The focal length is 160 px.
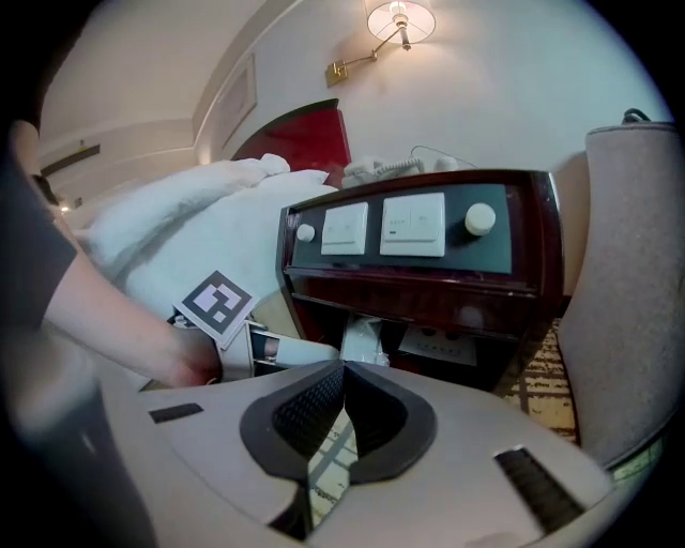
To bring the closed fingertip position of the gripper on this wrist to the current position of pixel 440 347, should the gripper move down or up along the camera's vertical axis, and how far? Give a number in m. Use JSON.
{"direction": "down", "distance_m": 0.127}

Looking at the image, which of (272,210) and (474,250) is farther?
(272,210)

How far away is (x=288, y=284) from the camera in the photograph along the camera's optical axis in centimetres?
37.9

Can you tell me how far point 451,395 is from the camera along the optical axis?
0.055 meters

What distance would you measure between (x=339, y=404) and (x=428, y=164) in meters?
0.728

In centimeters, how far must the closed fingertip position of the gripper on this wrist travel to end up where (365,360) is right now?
28.1

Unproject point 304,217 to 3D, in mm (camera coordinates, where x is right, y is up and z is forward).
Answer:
(-87, 134, 343)

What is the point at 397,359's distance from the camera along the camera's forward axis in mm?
369

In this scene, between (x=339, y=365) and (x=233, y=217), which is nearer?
(x=339, y=365)

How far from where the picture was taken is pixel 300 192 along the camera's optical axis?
47.5 cm

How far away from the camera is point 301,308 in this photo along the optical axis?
41.8 centimetres

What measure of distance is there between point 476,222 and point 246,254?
426mm

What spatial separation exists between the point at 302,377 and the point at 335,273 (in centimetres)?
21.3

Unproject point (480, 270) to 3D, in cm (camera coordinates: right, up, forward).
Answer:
(16.4, 0.9, 16.0)

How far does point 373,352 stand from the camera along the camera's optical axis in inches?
14.18

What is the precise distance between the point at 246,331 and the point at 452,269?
0.244 metres

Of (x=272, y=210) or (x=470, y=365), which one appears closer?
(x=470, y=365)

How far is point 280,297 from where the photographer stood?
0.436 metres

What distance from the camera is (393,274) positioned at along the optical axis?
0.734ft

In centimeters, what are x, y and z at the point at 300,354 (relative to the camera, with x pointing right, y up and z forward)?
(-5.2, -9.3, 18.2)

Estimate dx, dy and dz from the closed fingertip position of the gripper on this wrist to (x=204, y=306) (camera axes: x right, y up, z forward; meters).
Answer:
(-0.129, 0.025, 0.023)

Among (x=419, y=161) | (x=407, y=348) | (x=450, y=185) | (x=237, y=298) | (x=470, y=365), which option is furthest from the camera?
(x=407, y=348)

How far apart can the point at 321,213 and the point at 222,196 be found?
0.231 metres

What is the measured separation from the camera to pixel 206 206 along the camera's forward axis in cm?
25.7

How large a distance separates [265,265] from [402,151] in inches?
25.69

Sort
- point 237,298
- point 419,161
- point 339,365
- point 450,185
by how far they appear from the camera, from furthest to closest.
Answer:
point 419,161
point 450,185
point 237,298
point 339,365

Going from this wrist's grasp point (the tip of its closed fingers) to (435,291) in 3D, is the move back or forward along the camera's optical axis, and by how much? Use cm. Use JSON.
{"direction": "forward", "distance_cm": 8.8}
